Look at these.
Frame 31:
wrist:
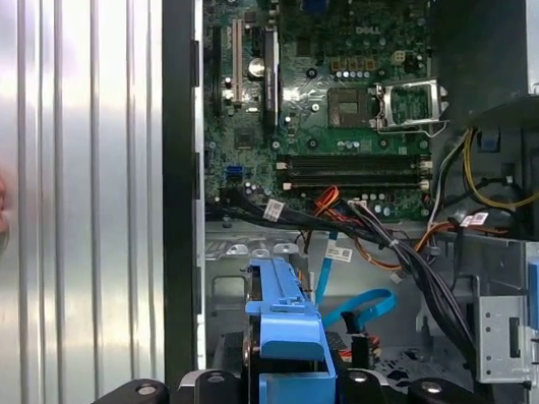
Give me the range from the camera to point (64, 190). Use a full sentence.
From the lens, point (64, 190) is about 428 mm away.
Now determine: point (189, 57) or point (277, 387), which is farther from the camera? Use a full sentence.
Ranking point (189, 57) and point (277, 387) by depth, the farther comes out as point (189, 57).
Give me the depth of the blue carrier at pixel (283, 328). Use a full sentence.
Along the camera's viewing axis, the blue carrier at pixel (283, 328) is 120 mm out.
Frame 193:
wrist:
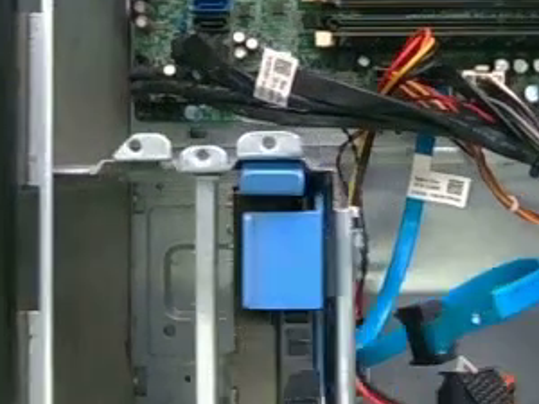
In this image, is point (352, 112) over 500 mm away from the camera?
No.
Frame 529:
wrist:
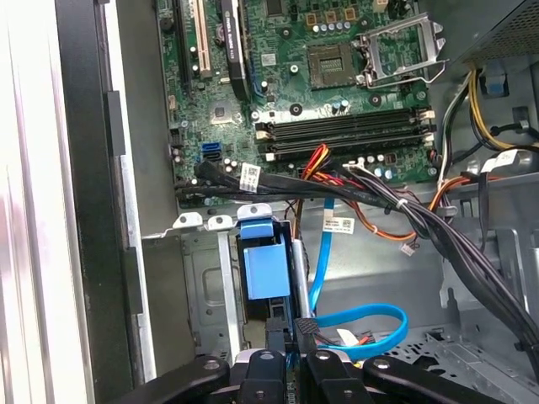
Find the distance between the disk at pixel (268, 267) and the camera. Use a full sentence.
The range from the camera to the disk at pixel (268, 267) is 168 mm.
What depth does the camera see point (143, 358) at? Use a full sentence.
The image puts point (143, 358) at a depth of 156 mm.
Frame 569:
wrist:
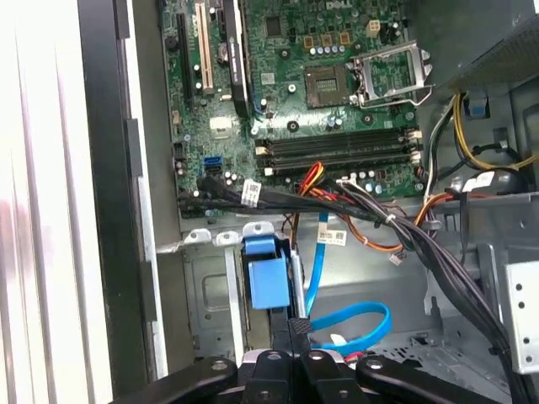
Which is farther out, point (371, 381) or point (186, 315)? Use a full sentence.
Between point (371, 381) and point (186, 315), the one lying at greater depth is point (186, 315).
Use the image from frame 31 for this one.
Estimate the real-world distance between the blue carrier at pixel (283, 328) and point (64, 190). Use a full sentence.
distance from the blue carrier at pixel (283, 328) to point (64, 190) is roughly 385 mm
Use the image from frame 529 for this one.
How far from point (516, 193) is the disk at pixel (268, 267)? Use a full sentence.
The direct distance between the disk at pixel (268, 267) and point (516, 193) works out to 170 mm.
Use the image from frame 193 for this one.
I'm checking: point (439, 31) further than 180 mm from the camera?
Yes.
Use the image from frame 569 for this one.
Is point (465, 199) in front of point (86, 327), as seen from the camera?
Yes.
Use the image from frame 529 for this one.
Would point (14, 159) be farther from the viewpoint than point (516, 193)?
Yes.
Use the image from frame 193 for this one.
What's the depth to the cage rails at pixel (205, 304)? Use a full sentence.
Along the camera's viewing axis, the cage rails at pixel (205, 304) are 200 mm out.
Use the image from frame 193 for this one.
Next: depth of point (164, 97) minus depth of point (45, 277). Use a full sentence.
Along the optical axis, point (164, 97) is offset behind point (45, 277) by 141 mm.
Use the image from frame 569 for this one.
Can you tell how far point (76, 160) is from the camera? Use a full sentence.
The scene depth at point (76, 160) is 346 mm.
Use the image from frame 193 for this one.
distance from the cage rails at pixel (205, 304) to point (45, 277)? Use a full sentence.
The actual distance between the cage rails at pixel (205, 304) and point (45, 277) is close to 42 mm.
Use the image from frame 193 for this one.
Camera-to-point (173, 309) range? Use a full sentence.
Measured from the camera, point (173, 309) is 356 mm away.
